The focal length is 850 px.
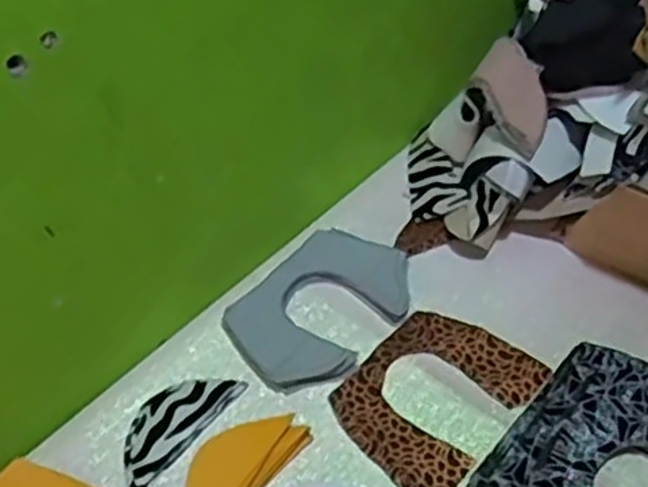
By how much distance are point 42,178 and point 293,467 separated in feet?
0.886

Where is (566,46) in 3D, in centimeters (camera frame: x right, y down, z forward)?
(20.4, -16.6, 71.3)

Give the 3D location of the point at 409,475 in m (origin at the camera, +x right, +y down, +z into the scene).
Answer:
(0.062, 0.168, 0.616)

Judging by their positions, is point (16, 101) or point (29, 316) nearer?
point (16, 101)

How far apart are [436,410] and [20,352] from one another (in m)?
0.305

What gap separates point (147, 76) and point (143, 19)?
1.61 inches

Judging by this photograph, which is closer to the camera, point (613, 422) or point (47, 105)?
point (47, 105)

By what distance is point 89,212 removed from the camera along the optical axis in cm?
60.1

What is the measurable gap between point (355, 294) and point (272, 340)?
8.1 cm

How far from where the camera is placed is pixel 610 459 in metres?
0.596

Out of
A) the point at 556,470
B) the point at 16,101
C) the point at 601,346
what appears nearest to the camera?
the point at 16,101

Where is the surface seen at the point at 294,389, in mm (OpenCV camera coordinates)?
(-23, 115, 673)

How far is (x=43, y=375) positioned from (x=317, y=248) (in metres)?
0.249

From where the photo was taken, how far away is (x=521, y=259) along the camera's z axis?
0.725 meters

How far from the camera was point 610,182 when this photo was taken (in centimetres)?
68.2

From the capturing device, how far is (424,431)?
636 mm

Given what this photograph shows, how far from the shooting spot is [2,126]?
523 millimetres

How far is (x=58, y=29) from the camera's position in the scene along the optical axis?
520 mm

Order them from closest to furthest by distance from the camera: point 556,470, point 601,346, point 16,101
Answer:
1. point 16,101
2. point 556,470
3. point 601,346

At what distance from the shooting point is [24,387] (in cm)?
63.3

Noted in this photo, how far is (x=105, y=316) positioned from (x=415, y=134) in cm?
36.3

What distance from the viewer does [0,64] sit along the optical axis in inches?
19.87
